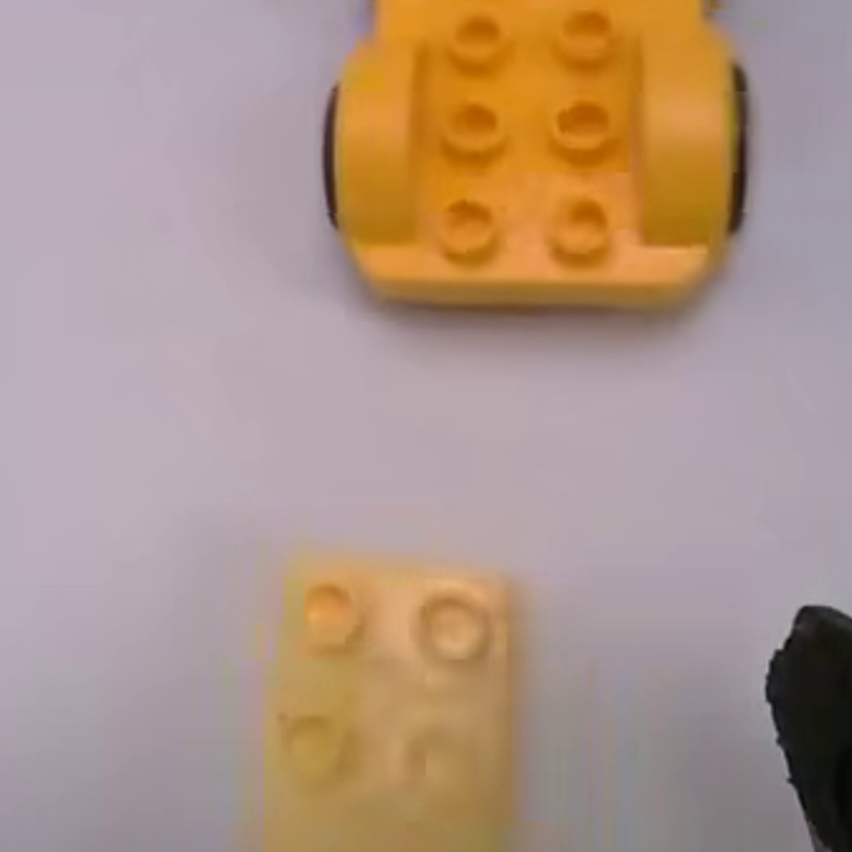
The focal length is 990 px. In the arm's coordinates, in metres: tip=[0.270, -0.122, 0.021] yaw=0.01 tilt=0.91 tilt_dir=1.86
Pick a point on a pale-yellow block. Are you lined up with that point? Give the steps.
Pale-yellow block: pixel (389, 764)
Going straight down, the gripper lands at: (385, 678)
Gap right in the image ≈ 0.000 m
Gap up in the image ≈ -0.010 m
Image right, in the arm's axes = (cos(yaw), sin(yaw)) = (cos(0.01), sin(0.01)) = (1.000, 0.010)
Image up, in the arm's axes = (-sin(yaw), cos(yaw)) = (-0.010, 1.000)
Move = gap right · image right + gap up · image up = 0.000 · (1.000, 0.010) + (-0.010) · (-0.010, 1.000) = (0.000, -0.010) m
Target = tip + move = (0.270, -0.122) + (0.000, -0.010) = (0.270, -0.132) m
Length of the move = √(0.000² + (-0.010)²) = 0.010 m
Lined up (within 0.02 m)? 0.010 < 0.02, so yes
